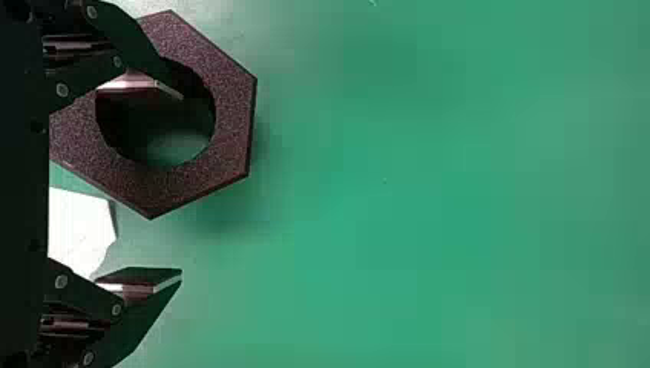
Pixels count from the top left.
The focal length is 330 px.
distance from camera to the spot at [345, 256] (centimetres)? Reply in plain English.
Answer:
29.5 centimeters from the camera.
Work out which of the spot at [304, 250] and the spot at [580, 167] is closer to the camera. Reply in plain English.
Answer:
That's the spot at [304, 250].
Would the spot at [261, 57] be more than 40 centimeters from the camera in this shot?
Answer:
No
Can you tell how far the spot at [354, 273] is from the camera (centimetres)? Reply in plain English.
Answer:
Estimated at 29.6 centimeters.
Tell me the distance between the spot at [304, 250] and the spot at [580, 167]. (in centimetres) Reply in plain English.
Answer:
Straight line: 29.2 centimeters.
